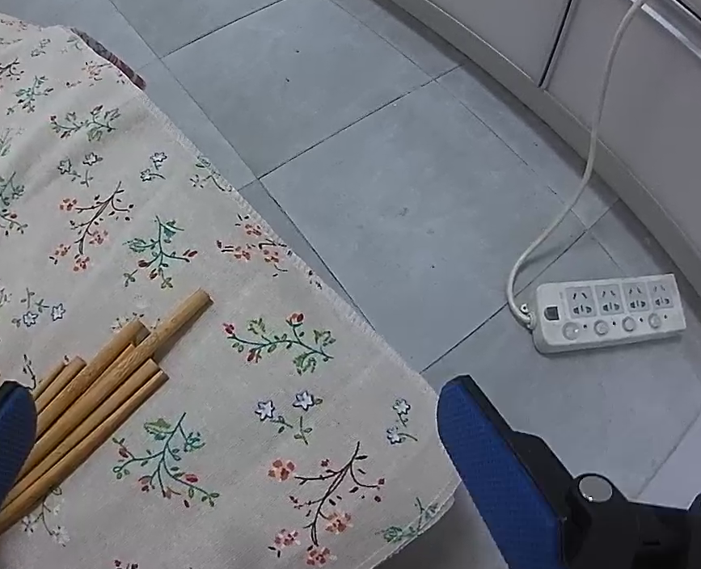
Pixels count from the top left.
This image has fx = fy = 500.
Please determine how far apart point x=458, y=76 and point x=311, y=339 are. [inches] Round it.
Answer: about 22 inches
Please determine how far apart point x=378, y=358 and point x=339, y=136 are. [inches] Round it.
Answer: about 17 inches
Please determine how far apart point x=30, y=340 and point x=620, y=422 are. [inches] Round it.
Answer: about 22 inches
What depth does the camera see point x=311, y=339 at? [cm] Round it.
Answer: about 24 centimetres
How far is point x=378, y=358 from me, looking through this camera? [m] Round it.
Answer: about 0.25 metres
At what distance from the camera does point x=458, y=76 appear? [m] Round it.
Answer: about 0.67 metres
